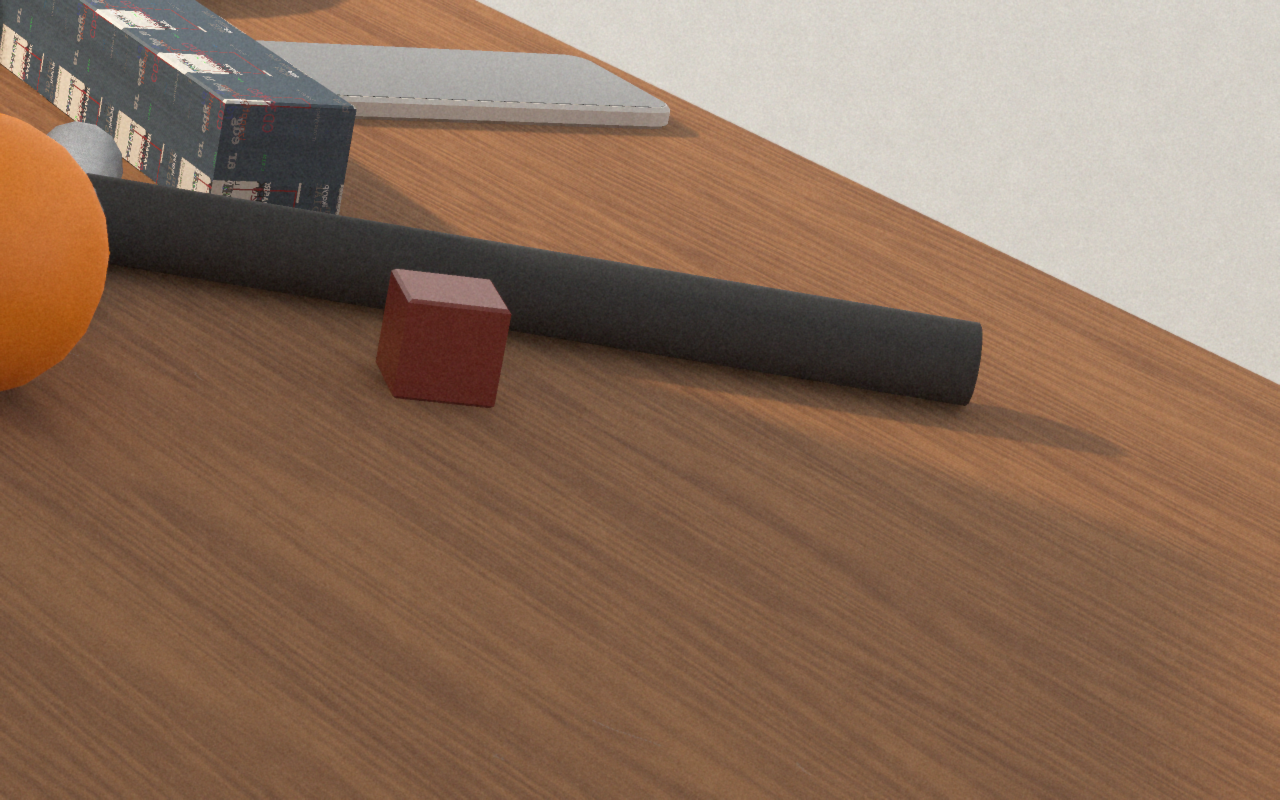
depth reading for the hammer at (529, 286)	3.9 ft
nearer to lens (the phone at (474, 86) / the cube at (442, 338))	The cube
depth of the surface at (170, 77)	4.2 ft
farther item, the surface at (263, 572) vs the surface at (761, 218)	The surface at (761, 218)
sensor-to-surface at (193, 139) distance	4.1 ft
